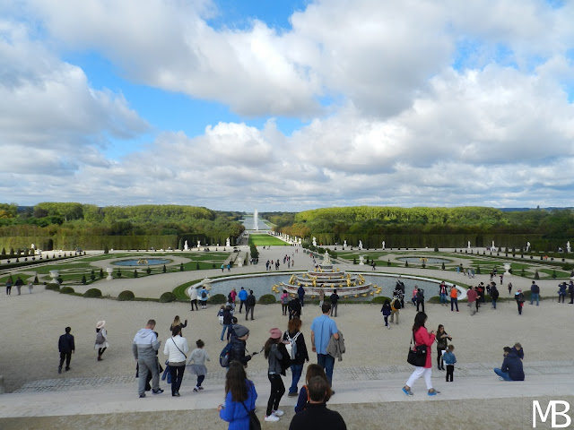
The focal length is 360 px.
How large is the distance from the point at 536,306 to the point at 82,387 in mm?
22145

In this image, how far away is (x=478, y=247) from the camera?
7969 cm

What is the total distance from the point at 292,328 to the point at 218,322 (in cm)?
1099

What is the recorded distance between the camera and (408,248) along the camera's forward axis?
76.4m

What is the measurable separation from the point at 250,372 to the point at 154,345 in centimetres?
379

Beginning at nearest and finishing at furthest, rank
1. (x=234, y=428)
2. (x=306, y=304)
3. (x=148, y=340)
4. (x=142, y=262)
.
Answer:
(x=234, y=428) → (x=148, y=340) → (x=306, y=304) → (x=142, y=262)

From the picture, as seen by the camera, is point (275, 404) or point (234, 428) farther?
point (275, 404)

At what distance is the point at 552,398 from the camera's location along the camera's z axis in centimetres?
712

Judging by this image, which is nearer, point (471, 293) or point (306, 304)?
point (471, 293)

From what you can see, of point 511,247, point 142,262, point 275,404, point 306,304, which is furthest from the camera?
point 511,247

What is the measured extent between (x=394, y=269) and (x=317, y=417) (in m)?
38.4

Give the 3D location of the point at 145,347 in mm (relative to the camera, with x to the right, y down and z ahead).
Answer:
(-3013, 2821, 7715)

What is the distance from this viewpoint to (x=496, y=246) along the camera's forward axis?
78.9 meters

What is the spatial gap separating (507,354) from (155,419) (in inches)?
335

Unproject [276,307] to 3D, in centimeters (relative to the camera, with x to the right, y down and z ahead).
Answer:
(-59, 534, 2083)

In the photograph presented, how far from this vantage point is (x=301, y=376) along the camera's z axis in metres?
9.53

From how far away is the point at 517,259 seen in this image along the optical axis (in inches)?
1954

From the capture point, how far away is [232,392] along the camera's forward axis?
4277 mm

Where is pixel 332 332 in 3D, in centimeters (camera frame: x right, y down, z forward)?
(90, 233, 715)

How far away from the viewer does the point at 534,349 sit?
12.8m

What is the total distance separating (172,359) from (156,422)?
134 centimetres

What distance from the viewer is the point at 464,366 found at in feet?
36.2
